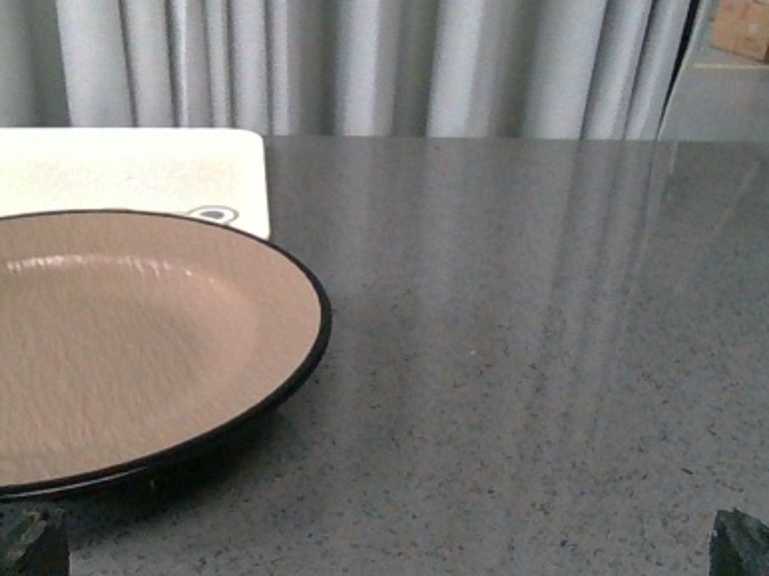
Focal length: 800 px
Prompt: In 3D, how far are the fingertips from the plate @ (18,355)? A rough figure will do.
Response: Distance from the claw tips to the plate @ (18,355) is estimated at 27cm.

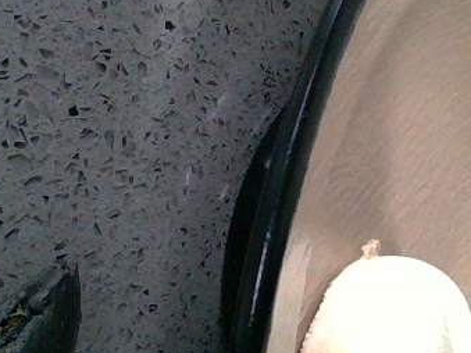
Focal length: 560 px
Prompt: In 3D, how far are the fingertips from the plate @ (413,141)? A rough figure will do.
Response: Distance from the claw tips to the plate @ (413,141) is estimated at 9cm.

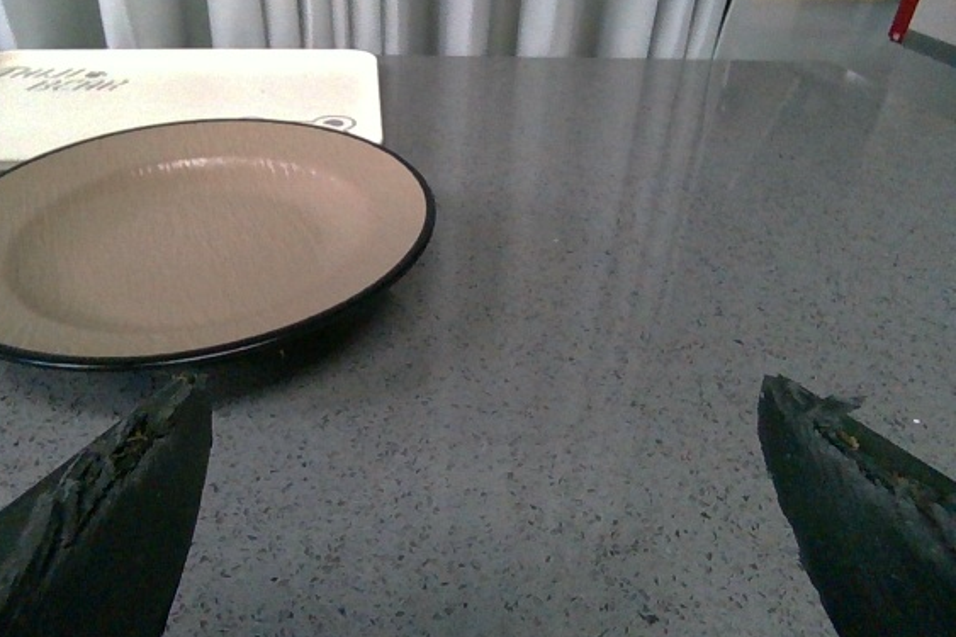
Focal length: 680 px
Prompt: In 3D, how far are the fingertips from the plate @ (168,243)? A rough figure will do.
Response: Distance from the claw tips to the plate @ (168,243) is estimated at 27cm.

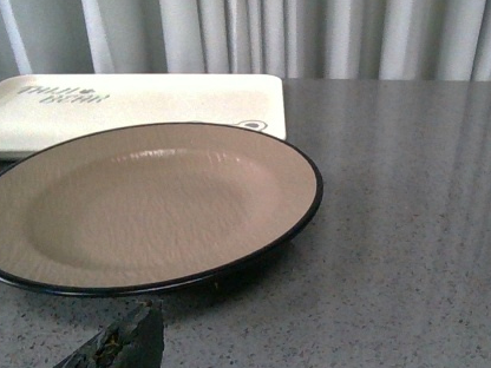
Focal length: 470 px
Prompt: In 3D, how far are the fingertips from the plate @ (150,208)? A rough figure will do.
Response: Distance from the claw tips to the plate @ (150,208) is estimated at 27cm.

